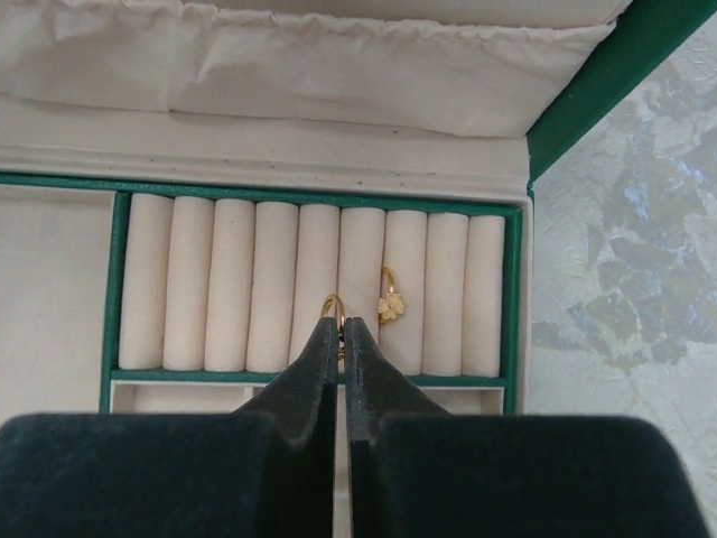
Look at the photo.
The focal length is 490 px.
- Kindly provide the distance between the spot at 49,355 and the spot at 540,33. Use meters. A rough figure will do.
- I get 0.20 meters.
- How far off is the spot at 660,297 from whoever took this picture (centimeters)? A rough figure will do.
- Close to 26 centimeters.
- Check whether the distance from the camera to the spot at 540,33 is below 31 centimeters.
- yes
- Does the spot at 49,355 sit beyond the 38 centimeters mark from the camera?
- no
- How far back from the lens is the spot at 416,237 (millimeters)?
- Around 185 millimeters.
